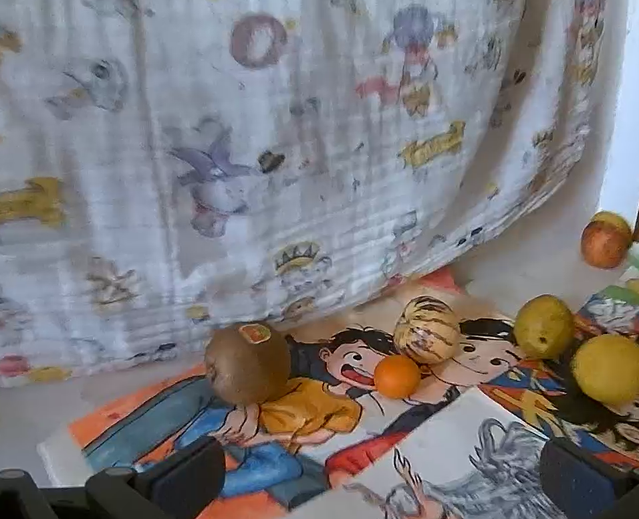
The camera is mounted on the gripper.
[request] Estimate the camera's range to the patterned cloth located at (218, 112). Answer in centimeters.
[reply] 28.3 centimeters
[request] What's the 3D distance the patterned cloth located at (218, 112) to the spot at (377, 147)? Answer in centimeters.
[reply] 12.5 centimeters
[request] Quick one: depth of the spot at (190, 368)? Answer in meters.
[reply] 0.356 meters
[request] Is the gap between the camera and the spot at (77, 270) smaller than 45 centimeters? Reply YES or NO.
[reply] YES
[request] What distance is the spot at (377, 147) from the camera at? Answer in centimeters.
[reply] 35.5 centimeters
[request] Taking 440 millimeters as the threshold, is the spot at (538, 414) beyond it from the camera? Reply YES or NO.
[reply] NO
